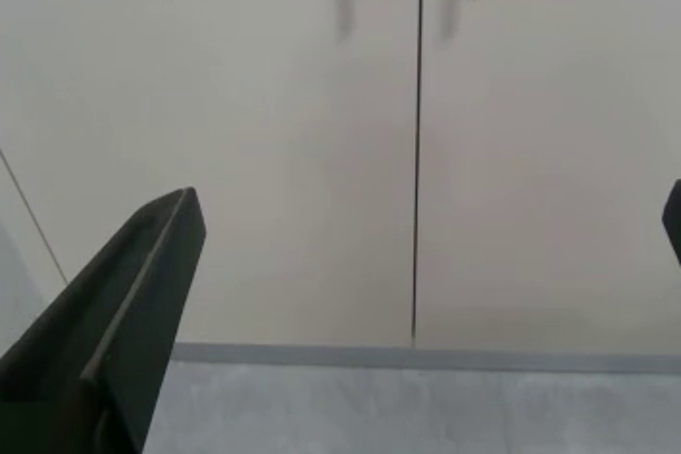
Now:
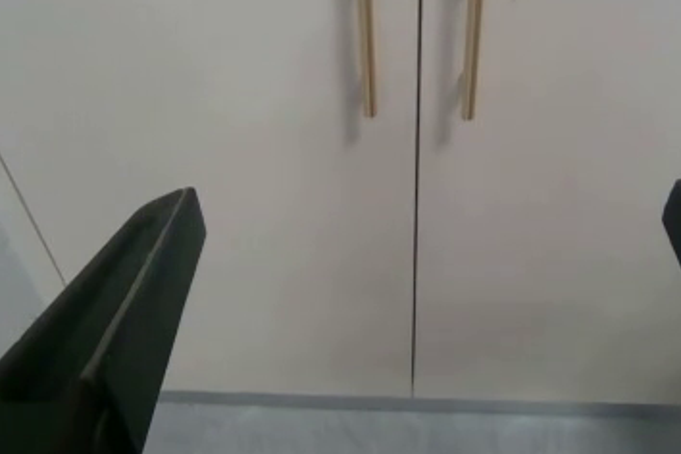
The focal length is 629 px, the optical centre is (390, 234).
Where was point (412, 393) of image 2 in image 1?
[413, 345]
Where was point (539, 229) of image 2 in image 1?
[554, 141]
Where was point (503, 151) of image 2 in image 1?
[515, 41]
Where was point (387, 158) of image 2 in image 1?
[386, 52]
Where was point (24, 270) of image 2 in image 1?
out of view
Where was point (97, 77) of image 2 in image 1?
out of view
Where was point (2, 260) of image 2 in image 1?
out of view
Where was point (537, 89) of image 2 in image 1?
out of view
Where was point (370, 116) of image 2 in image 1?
out of view
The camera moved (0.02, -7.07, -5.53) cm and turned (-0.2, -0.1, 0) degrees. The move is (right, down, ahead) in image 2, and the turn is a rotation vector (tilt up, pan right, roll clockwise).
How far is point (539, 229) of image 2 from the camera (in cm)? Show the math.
Match in image 1: (554, 141)
Lens distortion: small
With the camera's turn undone = (554, 141) rotated by (0.2, 0.1, 0) degrees = (555, 139)
Parallax in y = 139 − 229 = -90 px
Pixels from centre = 139 − 234 = -95 px
Depth = (focal length × move down − pixels from centre × move ahead) ÷ parallax = (629 × (-7.07) − (-95) × (-5.53)) ÷ (-90) = (-4447.03 − 525.35) ÷ (-90) = -4972.38 ÷ (-90) = 55.2 cm
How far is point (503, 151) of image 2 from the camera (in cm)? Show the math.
Match in image 1: (515, 41)
Lens distortion: small
With the camera's turn undone = (515, 41) rotated by (0.2, 0.1, 0) degrees = (516, 39)
Parallax in y = 39 − 151 = -112 px
Pixels from centre = 39 − 234 = -195 px
Depth = (focal length × move down − pixels from centre × move ahead) ÷ parallax = (629 × (-7.07) − (-195) × (-5.53)) ÷ (-112) = (-4447.03 − 1078.35) ÷ (-112) = -5525.38 ÷ (-112) = 49.3 cm
